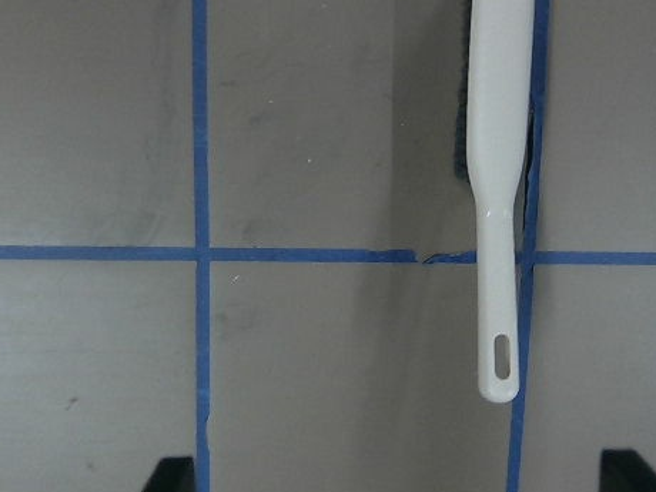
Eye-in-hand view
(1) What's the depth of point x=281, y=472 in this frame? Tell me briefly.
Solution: 50.3 centimetres or so.
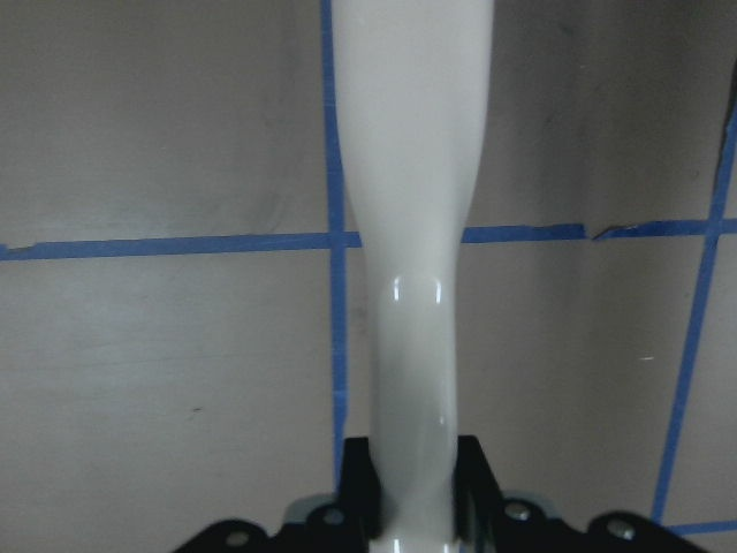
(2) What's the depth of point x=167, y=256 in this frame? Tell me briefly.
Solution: 31.4 centimetres or so.
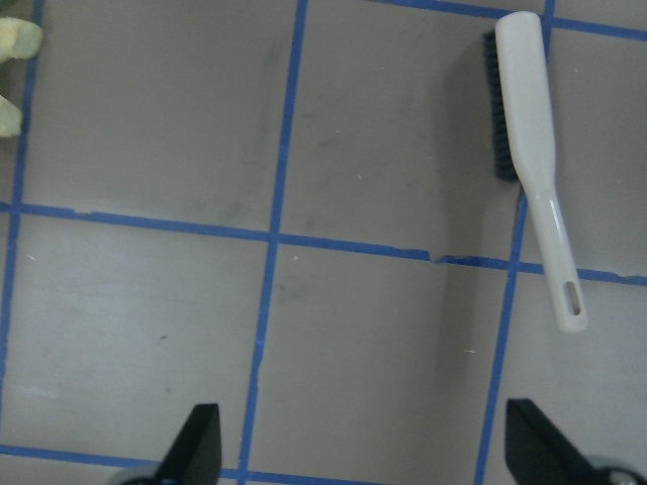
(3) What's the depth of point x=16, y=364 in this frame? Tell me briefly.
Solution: 45.0 centimetres or so.
